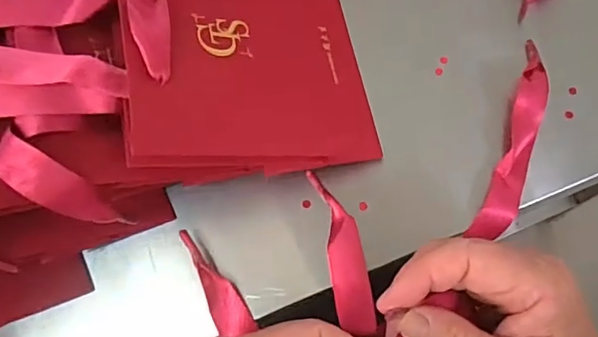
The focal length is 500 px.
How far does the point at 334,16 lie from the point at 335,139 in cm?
8.9

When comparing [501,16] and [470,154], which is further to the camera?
[470,154]

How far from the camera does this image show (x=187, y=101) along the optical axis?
25.6cm

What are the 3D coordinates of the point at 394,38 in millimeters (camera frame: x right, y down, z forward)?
(76, -102, 390)

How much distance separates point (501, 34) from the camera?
0.349m

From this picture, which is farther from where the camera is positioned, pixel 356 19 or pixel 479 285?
pixel 356 19

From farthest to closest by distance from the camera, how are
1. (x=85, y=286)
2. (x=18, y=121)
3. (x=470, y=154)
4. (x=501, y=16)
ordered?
(x=470, y=154), (x=501, y=16), (x=85, y=286), (x=18, y=121)

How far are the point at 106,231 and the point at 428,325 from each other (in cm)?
18.0

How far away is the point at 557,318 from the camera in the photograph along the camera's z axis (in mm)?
199

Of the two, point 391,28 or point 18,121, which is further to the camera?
point 391,28

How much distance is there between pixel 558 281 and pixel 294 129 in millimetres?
157

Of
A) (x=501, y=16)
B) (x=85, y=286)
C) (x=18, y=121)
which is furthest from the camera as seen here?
(x=501, y=16)

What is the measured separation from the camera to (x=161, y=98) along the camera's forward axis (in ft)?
0.810

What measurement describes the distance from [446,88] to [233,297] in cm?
22.6

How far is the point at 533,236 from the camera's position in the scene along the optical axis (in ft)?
3.421

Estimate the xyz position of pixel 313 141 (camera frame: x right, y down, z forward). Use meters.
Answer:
(0.009, -0.015, 0.290)

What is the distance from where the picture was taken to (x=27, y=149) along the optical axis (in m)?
0.241

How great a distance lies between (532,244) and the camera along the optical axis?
1.066 meters

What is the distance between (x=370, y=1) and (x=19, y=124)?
0.255 m

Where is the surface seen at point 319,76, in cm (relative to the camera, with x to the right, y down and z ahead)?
(1.3, -5.5, 30.0)

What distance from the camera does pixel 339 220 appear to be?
0.281m

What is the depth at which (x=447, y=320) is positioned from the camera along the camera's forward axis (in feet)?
0.690

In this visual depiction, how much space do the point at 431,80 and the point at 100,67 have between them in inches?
9.51
